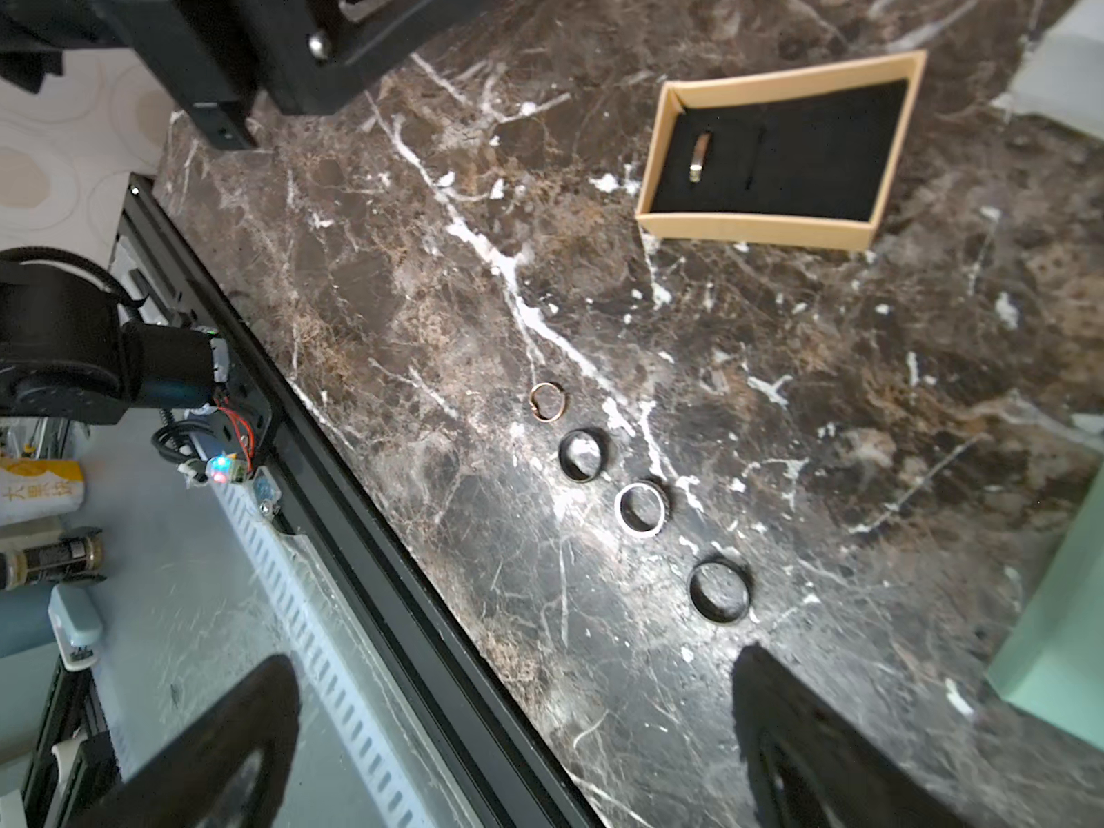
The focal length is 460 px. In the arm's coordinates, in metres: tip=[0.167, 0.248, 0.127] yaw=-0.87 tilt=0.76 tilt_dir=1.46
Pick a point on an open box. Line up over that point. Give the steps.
Open box: pixel (756, 227)
Going straight down, the gripper lands at: (670, 556)
Gap right in the picture ≈ 0.037 m
Gap up in the picture ≈ 0.115 m
Picture right, in the arm's axes = (cos(yaw), sin(yaw)) = (cos(-0.87), sin(-0.87)) = (0.645, -0.764)
Picture up, in the arm's axes = (-sin(yaw), cos(yaw)) = (0.764, 0.645)
Move = gap right × picture right + gap up × picture up = 0.037 × (0.645, -0.764) + 0.115 × (0.764, 0.645) = (0.112, 0.046) m
Goal = tip + move = (0.167, 0.248) + (0.112, 0.046) = (0.279, 0.294) m
Distance to move = √(0.112² + 0.046²) = 0.121 m
Lined up to begin with (within 0.02 m)? 0.121 ≥ 0.02, so no
